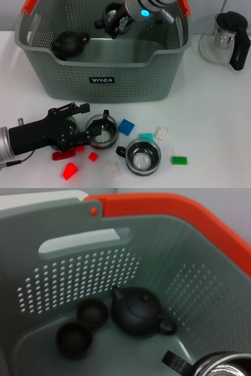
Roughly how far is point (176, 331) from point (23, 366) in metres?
0.22

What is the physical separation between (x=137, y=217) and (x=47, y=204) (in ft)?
0.34

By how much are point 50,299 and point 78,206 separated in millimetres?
137

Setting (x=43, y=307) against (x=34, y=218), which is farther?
(x=43, y=307)

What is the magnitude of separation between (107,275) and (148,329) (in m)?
0.10

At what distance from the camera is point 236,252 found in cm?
26.3

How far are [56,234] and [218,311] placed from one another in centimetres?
21.4

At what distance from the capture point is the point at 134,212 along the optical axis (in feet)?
0.89

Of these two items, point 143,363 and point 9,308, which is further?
point 143,363

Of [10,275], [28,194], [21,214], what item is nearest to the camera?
[21,214]

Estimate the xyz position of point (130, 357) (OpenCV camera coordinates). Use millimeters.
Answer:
(4, 108, 344)

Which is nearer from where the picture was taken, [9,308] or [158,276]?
[9,308]

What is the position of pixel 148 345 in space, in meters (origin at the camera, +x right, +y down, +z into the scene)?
(0.032, 0.096, 0.363)

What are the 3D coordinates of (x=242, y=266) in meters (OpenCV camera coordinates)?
(0.125, -0.017, 0.262)

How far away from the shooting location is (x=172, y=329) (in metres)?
0.37

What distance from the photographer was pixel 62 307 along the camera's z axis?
34.1cm

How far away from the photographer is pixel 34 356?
1.022 feet

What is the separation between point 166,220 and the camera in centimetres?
29.2

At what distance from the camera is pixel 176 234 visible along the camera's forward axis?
304 millimetres

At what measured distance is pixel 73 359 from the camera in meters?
0.32

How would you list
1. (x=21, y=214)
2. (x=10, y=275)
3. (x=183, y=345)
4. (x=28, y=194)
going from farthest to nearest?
(x=28, y=194)
(x=183, y=345)
(x=10, y=275)
(x=21, y=214)

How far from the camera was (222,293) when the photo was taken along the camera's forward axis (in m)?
0.29

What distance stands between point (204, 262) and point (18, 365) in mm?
265
